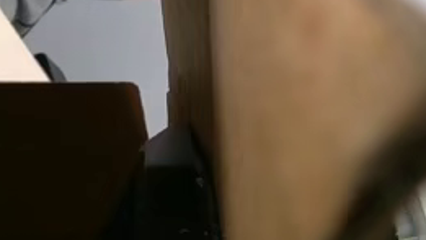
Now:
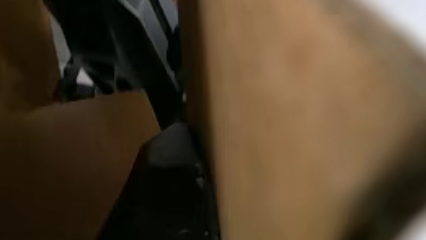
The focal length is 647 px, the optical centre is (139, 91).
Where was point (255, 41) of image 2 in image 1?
moved
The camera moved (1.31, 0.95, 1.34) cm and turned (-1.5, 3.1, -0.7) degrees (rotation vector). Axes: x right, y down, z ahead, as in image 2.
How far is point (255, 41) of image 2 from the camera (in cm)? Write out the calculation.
Match in image 1: it moved, so can't triangulate
Depth ≈ 6.8 cm
